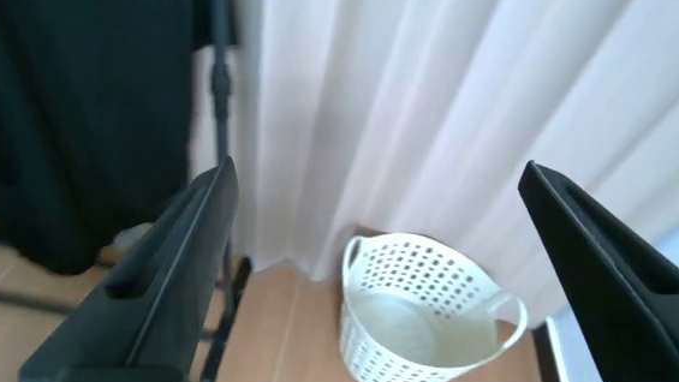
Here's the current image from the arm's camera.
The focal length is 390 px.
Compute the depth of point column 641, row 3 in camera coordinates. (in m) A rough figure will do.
~0.56 m

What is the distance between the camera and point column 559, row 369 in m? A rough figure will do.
~1.16 m

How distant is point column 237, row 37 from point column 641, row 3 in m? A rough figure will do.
~0.65 m

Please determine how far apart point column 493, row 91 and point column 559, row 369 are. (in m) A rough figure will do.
~0.95 m

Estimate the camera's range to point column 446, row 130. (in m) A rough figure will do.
~0.77 m

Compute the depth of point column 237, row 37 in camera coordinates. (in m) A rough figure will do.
~0.70 m

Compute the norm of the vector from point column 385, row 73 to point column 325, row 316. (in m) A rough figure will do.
~0.78 m

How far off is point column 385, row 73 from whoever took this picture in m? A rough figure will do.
~0.70 m

